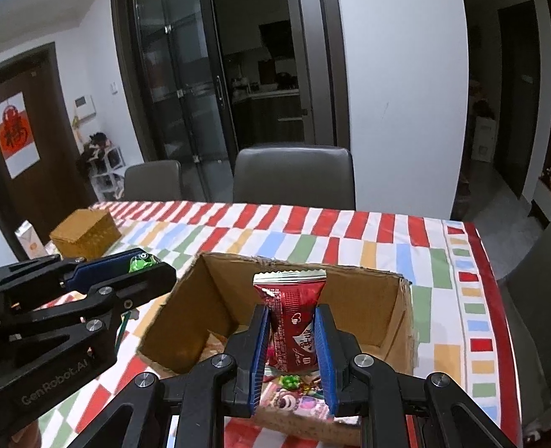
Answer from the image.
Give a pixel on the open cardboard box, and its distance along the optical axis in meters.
(229, 288), 0.321 m

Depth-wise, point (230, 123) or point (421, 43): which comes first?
point (421, 43)

